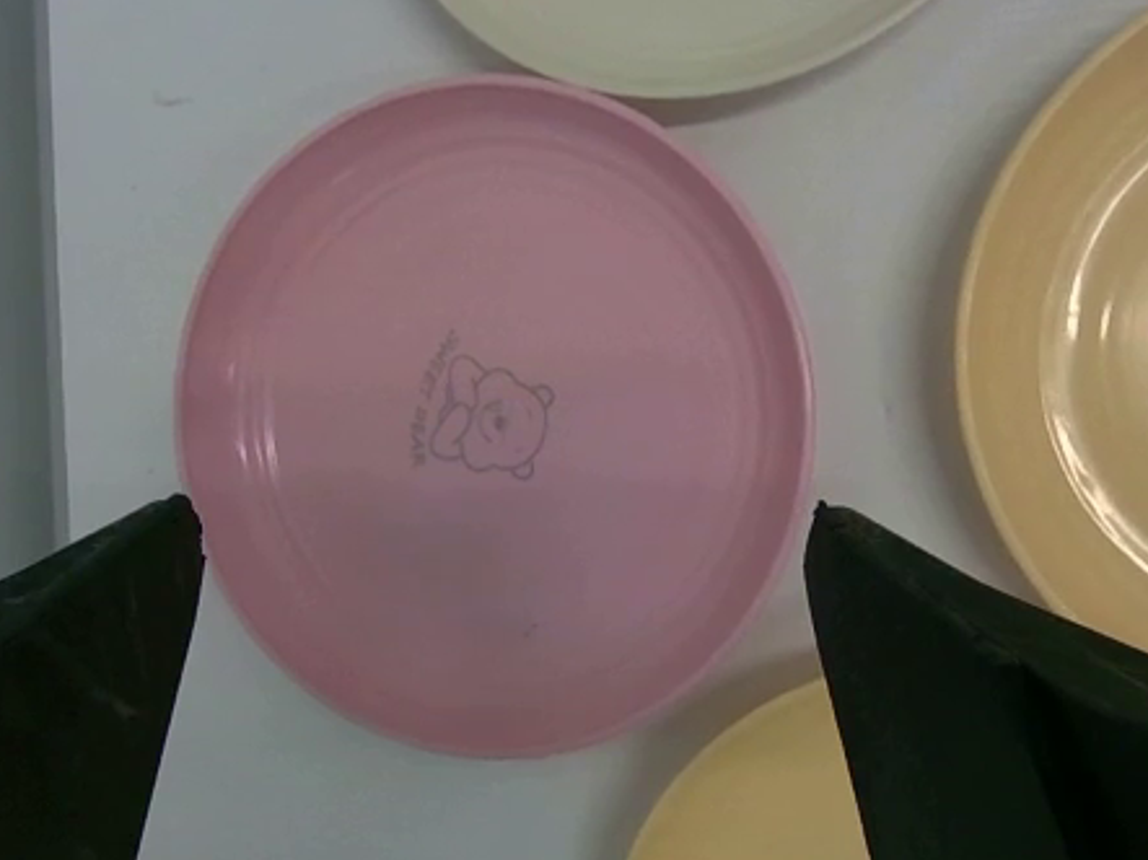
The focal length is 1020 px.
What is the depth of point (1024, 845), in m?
0.082
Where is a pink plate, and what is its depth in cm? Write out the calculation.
Pixel: (493, 413)
Endpoints: (494, 79), (494, 755)
Apparent span = 755 − 79 = 676 px
True span ≈ 19.9 cm
Distance from the camera = focal length × true span / apparent span = 1020 × 19.9 / 676 = 30.0 cm
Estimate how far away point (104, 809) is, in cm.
11.5
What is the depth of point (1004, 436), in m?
0.262
